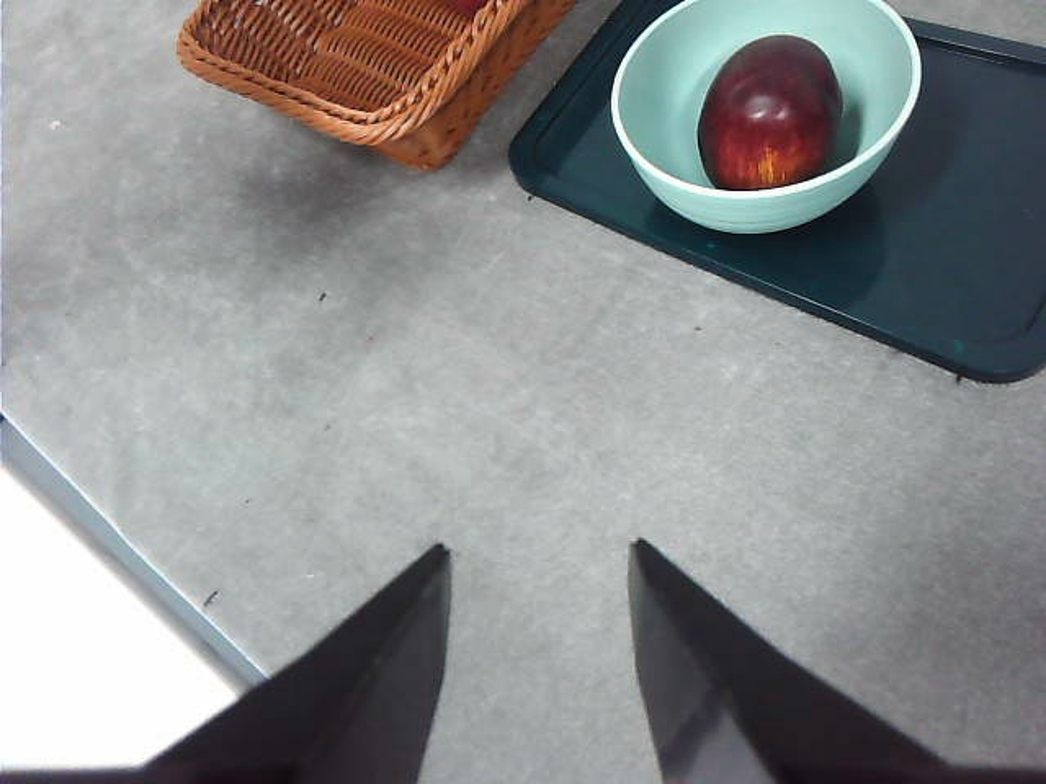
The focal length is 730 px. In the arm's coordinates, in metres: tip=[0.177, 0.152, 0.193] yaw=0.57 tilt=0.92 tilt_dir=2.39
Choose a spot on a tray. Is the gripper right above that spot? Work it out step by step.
Tray: pixel (950, 247)
Where the gripper would land: (682, 695)
Error right in the image ≈ 0.127 m
Error up in the image ≈ 0.169 m
Image right, in the arm's axes = (cos(yaw), sin(yaw)) = (cos(0.57), sin(0.57)) = (0.842, 0.540)
Image up, in the arm's axes = (-sin(yaw), cos(yaw)) = (-0.540, 0.842)
Move = error right · image right + error up · image up = 0.127 · (0.842, 0.540) + 0.169 · (-0.540, 0.842) = (0.016, 0.211) m
Target = tip + move = (0.177, 0.152) + (0.016, 0.211) = (0.193, 0.363) m
Length of the move = √(0.016² + 0.211²) = 0.212 m
Lined up (within 0.02 m)? 0.212 ≥ 0.02, so no
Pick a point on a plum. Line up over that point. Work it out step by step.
Plum: pixel (772, 113)
Where the gripper would land: (682, 695)
Error right in the image ≈ 0.063 m
Error up in the image ≈ 0.206 m
Image right, in the arm's axes = (cos(yaw), sin(yaw)) = (cos(0.57), sin(0.57)) = (0.842, 0.540)
Image up, in the arm's axes = (-sin(yaw), cos(yaw)) = (-0.540, 0.842)
Move = error right · image right + error up · image up = 0.063 · (0.842, 0.540) + 0.206 · (-0.540, 0.842) = (-0.058, 0.207) m
Target = tip + move = (0.177, 0.152) + (-0.058, 0.207) = (0.119, 0.359) m
Length of the move = √((-0.058)² + 0.207²) = 0.215 m
Lined up already (within 0.02 m)? 0.215 ≥ 0.02, so no
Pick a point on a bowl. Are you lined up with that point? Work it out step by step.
Bowl: pixel (654, 89)
Where the gripper would land: (682, 695)
Error right in the image ≈ 0.017 m, ignoring height (the point only appears left of the landing spot because of the viewpoint)
Error up in the image ≈ 0.253 m
Image right, in the arm's axes = (cos(yaw), sin(yaw)) = (cos(0.57), sin(0.57)) = (0.842, 0.540)
Image up, in the arm's axes = (-sin(yaw), cos(yaw)) = (-0.540, 0.842)
Move = error right · image right + error up · image up = 0.017 · (0.842, 0.540) + 0.253 · (-0.540, 0.842) = (-0.122, 0.222) m
Target = tip + move = (0.177, 0.152) + (-0.122, 0.222) = (0.055, 0.374) m
Length of the move = √((-0.122)² + 0.222²) = 0.253 m
Lined up (within 0.02 m)? 0.253 ≥ 0.02, so no
